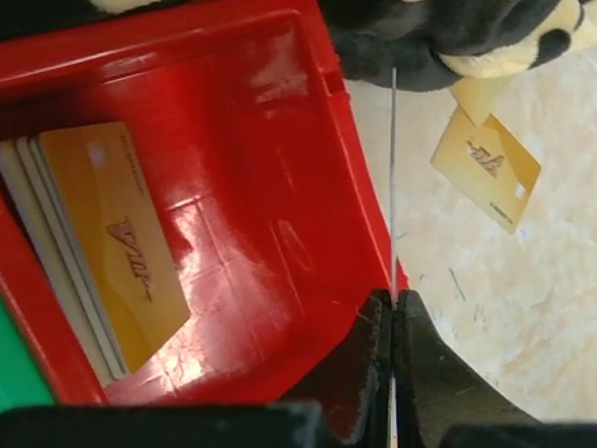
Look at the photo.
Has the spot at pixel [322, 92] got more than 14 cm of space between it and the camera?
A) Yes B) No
A) Yes

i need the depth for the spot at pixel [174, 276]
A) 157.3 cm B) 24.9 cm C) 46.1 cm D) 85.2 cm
B) 24.9 cm

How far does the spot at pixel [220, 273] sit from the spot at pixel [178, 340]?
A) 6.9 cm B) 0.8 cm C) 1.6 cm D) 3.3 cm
D) 3.3 cm

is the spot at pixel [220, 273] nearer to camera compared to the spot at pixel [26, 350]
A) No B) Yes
A) No

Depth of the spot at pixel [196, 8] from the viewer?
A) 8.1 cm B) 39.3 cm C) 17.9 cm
C) 17.9 cm

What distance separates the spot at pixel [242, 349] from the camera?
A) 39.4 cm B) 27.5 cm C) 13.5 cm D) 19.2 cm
B) 27.5 cm

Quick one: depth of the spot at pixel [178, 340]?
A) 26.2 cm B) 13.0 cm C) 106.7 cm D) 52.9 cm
A) 26.2 cm

